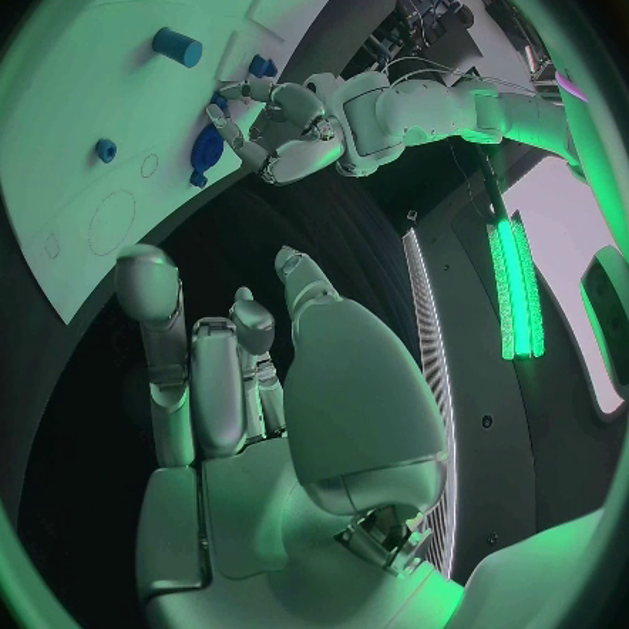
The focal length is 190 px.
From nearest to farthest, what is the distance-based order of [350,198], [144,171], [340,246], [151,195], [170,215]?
1. [144,171]
2. [151,195]
3. [170,215]
4. [340,246]
5. [350,198]

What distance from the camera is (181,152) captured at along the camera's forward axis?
172 millimetres

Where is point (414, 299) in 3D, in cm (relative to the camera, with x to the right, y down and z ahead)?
(126.8, -15.7, 224.6)

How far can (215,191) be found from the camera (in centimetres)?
35.8

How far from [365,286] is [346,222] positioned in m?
0.457

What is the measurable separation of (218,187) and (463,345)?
2028mm

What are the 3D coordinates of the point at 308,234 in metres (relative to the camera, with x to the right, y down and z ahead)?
(-0.031, -0.346, 0.995)

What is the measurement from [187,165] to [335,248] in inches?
40.04

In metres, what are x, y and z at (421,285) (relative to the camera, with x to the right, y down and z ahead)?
(1.374, -0.304, 2.240)

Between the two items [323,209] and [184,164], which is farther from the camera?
[323,209]

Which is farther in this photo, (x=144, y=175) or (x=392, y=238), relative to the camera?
(x=392, y=238)

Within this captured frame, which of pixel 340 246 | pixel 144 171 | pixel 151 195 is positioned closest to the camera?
pixel 144 171

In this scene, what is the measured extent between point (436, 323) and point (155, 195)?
227.1 centimetres

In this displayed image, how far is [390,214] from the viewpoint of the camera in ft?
9.122

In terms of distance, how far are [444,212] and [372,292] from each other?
2.185 metres

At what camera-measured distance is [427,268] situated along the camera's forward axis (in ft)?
7.462

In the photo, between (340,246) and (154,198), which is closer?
(154,198)

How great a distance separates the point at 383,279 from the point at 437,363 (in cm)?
86.5

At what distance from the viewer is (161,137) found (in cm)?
12.7

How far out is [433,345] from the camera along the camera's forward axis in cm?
177.1

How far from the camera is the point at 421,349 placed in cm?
186.1

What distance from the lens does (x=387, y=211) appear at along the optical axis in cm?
275.6

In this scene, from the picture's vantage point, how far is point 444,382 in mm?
1501
